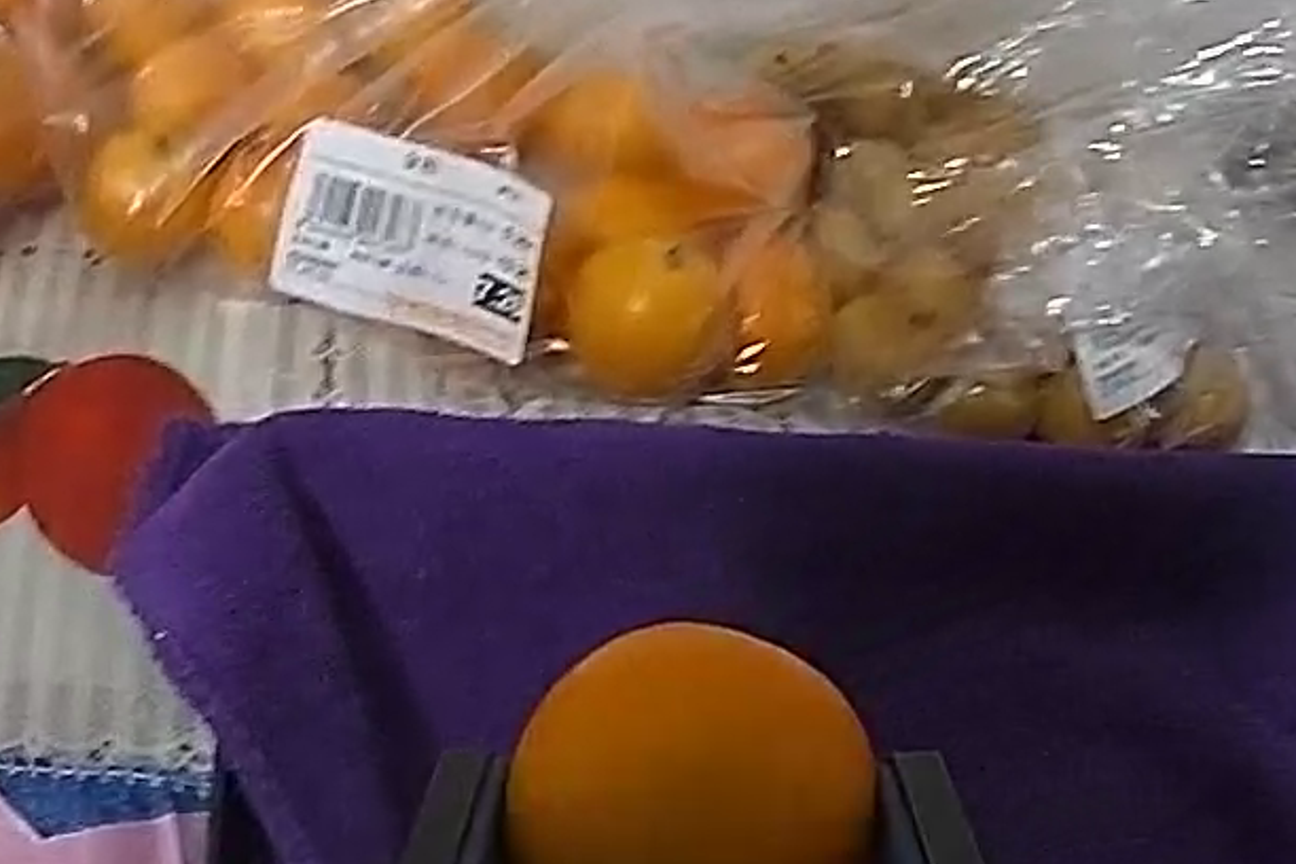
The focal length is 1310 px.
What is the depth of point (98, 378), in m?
0.247
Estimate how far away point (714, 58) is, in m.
0.267
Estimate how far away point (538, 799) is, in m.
0.107
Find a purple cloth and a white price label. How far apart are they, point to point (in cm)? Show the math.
Purple cloth: at (1186, 685), depth ≈ 25.7 cm
White price label: at (409, 236), depth ≈ 25.2 cm
Difference in the image plane ≈ 18.4 cm
Depth difference = 25.7 − 25.2 = 0.5 cm
Total distance = √(difference in the image plane² + depth difference²) = √(18.4² + 0.5²) = 18.4 cm
